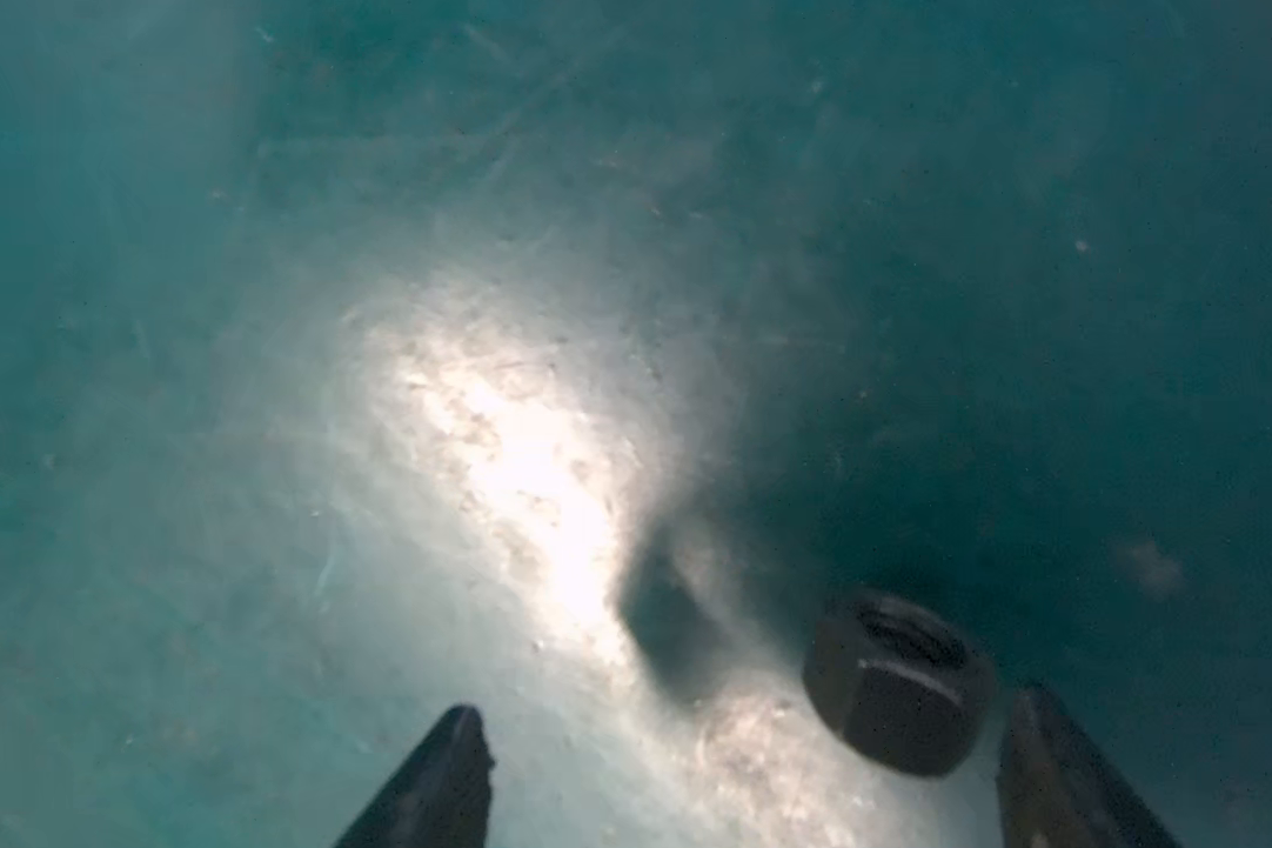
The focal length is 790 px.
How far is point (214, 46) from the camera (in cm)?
13.1
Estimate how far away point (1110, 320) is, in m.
0.105
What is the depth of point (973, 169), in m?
0.108
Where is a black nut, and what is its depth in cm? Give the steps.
Pixel: (896, 674)
Edge pixels: (865, 755), (928, 611)
Apparent size = sqrt((928 - 865)^2 + (755 - 611)^2) = 157 px
Actual size ≈ 1.9 cm
Distance = focal length * actual size / apparent size = 790 * 1.9 / 157 = 9.6 cm
